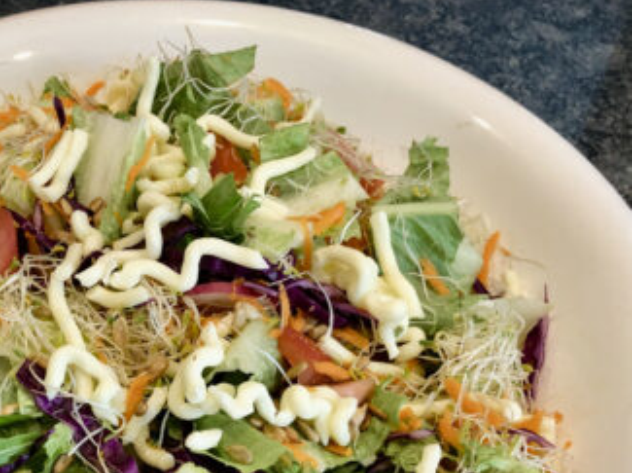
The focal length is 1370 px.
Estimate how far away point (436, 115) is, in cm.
48.9
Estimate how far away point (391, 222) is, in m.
0.437
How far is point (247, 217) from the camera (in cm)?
41.6
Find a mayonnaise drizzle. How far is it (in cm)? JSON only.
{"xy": [255, 396], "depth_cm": 38.7}
